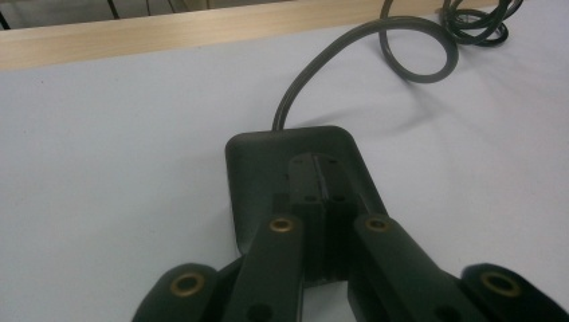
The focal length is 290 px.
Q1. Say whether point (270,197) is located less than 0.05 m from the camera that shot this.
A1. No.

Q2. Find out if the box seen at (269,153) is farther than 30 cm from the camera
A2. No.

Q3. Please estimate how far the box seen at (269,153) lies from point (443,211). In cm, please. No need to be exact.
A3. Approx. 13 cm.

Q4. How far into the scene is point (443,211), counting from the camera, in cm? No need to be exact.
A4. Approx. 19 cm.

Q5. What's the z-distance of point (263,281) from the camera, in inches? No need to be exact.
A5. Approx. 2 in.

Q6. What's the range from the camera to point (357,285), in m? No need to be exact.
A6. Approx. 0.07 m.

